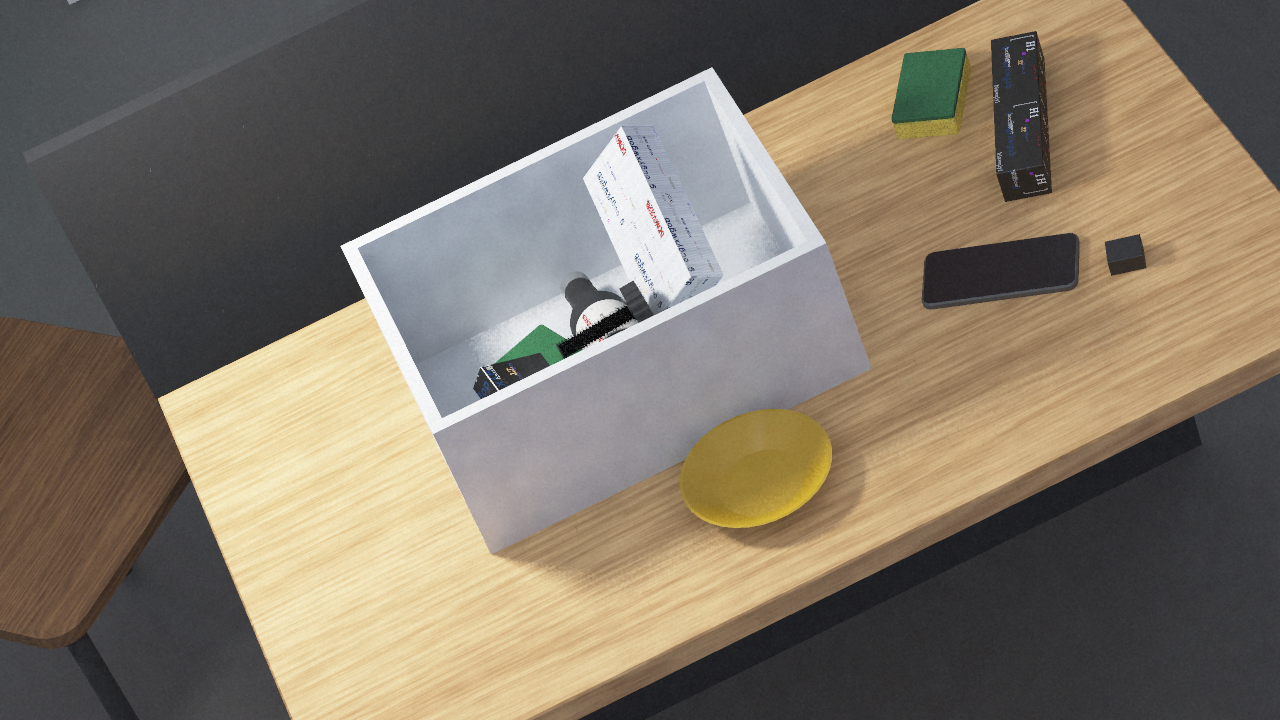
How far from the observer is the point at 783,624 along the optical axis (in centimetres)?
470.4

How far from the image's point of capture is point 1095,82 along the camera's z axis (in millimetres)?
3931

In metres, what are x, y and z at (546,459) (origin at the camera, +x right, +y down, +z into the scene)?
(-0.087, 0.092, 3.672)

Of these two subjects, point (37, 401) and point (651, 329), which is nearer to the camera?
point (651, 329)

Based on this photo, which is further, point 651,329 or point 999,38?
point 999,38

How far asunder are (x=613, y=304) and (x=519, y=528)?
0.239 metres

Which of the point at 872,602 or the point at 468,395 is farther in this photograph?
the point at 872,602

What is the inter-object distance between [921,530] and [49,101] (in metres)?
2.639

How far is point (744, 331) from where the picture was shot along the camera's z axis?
12.010 ft

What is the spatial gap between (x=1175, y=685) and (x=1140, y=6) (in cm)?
118.4

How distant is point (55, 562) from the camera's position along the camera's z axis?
4.522 metres

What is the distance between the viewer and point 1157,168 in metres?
3.820

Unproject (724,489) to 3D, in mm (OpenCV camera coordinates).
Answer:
(79, 120, 3685)

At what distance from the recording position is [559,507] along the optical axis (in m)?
3.715

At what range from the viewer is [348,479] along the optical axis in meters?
3.848

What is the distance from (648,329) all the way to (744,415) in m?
0.154

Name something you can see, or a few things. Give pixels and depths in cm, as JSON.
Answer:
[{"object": "plate", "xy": [755, 468], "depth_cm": 369.2}, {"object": "sponge", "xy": [931, 93], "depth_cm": 394.7}]

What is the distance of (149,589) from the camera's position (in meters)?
5.122
